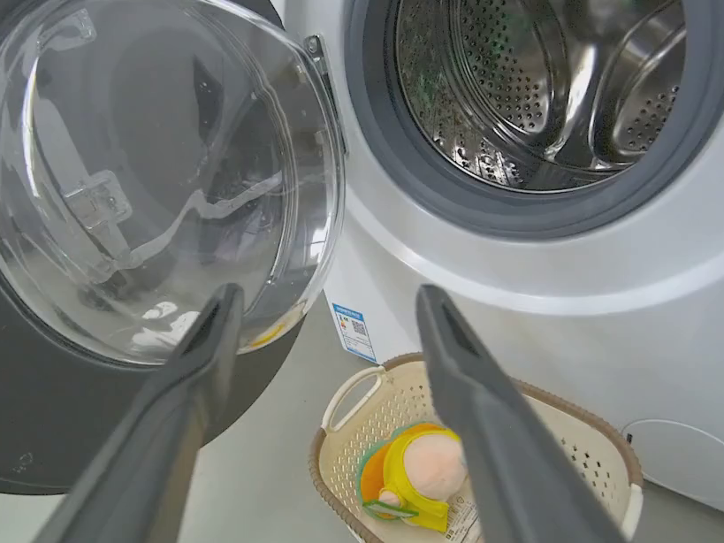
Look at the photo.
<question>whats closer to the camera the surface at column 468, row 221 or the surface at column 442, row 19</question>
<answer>the surface at column 468, row 221</answer>
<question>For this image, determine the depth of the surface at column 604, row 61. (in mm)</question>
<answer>668 mm</answer>
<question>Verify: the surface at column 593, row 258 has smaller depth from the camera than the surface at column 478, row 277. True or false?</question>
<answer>true</answer>
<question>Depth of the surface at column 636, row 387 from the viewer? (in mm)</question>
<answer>459 mm</answer>
